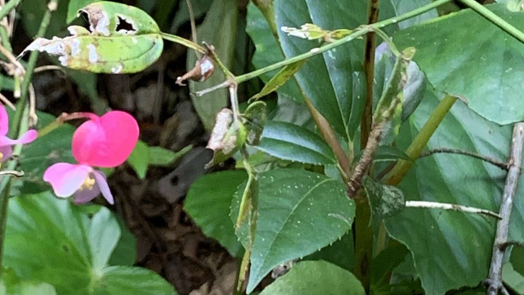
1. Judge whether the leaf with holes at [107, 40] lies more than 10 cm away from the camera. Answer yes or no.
Yes
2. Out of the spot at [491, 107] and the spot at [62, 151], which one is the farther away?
Between the spot at [491, 107] and the spot at [62, 151], the one lying at greater depth is the spot at [62, 151].
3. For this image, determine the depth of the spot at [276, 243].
The camera is separated from the spot at [276, 243] by 21.0 cm.
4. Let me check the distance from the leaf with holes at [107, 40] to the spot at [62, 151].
The distance separating the leaf with holes at [107, 40] and the spot at [62, 151] is roughly 15.4 cm.
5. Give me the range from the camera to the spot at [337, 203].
The depth of the spot at [337, 203] is 22.0 cm.
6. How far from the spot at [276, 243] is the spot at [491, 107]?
distance from the spot at [491, 107] to the spot at [276, 243] is roughly 6.1 cm
